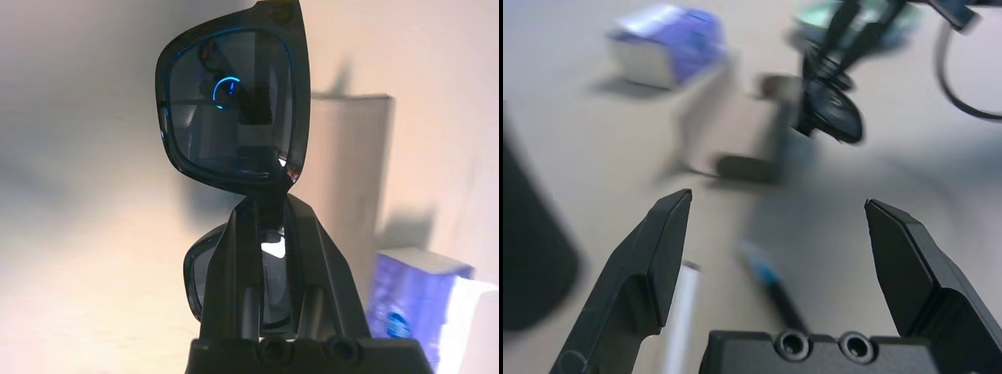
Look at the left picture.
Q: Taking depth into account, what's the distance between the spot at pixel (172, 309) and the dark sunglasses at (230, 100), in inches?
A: 5.6 inches
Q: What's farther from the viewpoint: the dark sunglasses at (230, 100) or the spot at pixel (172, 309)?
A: the spot at pixel (172, 309)
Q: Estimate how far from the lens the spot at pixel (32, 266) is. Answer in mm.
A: 150 millimetres
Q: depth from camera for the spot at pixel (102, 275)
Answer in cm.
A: 16.8 centimetres
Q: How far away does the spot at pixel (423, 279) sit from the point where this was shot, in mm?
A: 281 millimetres
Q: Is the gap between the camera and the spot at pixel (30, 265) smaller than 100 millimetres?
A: no
